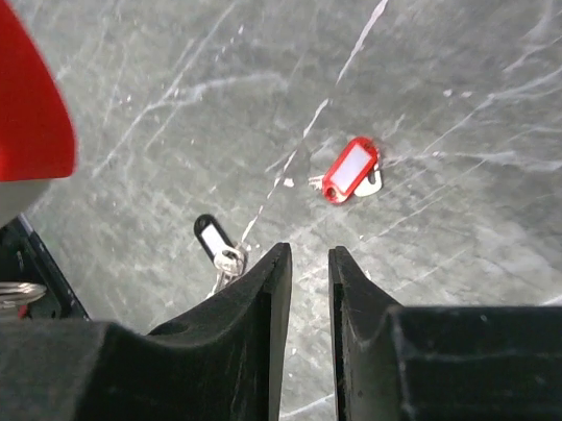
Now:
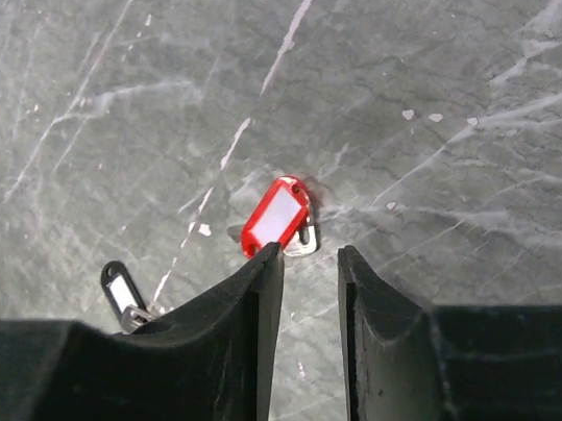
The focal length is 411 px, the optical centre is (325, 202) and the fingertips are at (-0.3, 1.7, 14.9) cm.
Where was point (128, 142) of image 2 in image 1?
[220, 121]
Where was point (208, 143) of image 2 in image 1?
[292, 118]
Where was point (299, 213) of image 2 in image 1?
[369, 162]
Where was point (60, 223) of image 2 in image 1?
[151, 189]
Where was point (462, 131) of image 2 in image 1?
[484, 102]
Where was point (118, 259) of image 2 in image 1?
[208, 213]
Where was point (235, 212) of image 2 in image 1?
[314, 167]
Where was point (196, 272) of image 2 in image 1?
[280, 215]
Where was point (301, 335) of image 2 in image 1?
[368, 250]
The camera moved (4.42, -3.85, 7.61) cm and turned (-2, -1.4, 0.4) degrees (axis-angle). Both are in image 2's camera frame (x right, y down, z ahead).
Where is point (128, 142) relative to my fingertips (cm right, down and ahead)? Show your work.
Match in image 1: (220, 121)
Lens distortion: small
With the camera's turn undone = (220, 121) rotated by (2, 1.4, -0.4) degrees = (229, 107)
Parallax in x = 229 - 128 = 101 px
Pixels from centre = 229 - 325 = -96 px
Depth = (focal length * move right - pixels from centre * move ahead) / parallax = (411 * 4.42 - (-96) * 7.61) / 101 = (1816.62 - (-730.56)) / 101 = 2547.18 / 101 = 25.2 cm
Right of the camera = (x - centre x) * depth / focal length = (128 - 325) * 25.2 / 411 = -12.1 cm
Down from the camera = (y - centre y) * depth / focal length = (142 - 202) * 25.2 / 411 = -3.7 cm
Offset = (right, down, depth) - fingertips = (-12.1, -3.7, 25.2) - (-0.3, 1.7, 14.9) = (-11.8, -5.4, 10.3) cm
If I closed now, would that point be between the fingertips? no
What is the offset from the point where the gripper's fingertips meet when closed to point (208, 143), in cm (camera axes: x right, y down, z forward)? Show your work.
Match in image 1: (292, 118)
Lens distortion: small
With the camera's turn undone = (292, 118) rotated by (2, 1.4, -0.4) degrees = (301, 103)
Parallax in x = 301 - 208 = 93 px
Pixels from centre = 301 - 325 = -24 px
Depth = (focal length * move right - pixels from centre * move ahead) / parallax = (411 * 4.42 - (-24) * 7.61) / 93 = (1816.62 - (-182.64)) / 93 = 1999.26 / 93 = 21.5 cm
Right of the camera = (x - centre x) * depth / focal length = (208 - 325) * 21.5 / 411 = -6.1 cm
Down from the camera = (y - centre y) * depth / focal length = (143 - 202) * 21.5 / 411 = -3.1 cm
Offset = (right, down, depth) - fingertips = (-6.1, -3.1, 21.5) - (-0.3, 1.7, 14.9) = (-5.8, -4.8, 6.6) cm
If I closed now, would that point be between the fingertips? no
